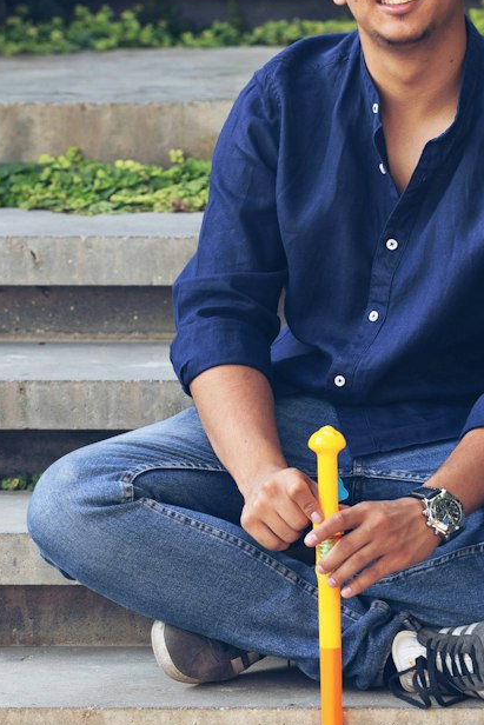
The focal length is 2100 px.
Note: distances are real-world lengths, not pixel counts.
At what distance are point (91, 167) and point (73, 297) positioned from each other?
1.96 feet

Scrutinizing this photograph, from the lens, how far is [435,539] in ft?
10.9

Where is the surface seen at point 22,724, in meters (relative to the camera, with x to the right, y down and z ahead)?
(-0.36, 0.60, 3.52)

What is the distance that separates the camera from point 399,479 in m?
3.57

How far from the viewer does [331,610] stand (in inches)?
130

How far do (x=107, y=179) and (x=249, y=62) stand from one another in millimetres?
935

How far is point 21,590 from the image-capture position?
3900 mm

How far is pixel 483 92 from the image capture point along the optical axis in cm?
363

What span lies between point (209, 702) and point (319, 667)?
0.64 feet

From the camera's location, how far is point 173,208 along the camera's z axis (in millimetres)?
4830

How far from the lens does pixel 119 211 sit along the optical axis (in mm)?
4815

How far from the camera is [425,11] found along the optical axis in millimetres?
3522

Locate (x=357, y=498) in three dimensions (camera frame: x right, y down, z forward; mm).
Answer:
(199, 235, 3627)

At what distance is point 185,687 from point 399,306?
2.46 feet

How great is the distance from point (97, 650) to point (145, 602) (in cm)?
37

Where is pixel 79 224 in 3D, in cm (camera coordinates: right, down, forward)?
(-36, -31, 468)

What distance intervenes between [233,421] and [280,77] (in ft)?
2.12

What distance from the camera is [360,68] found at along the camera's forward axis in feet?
12.1
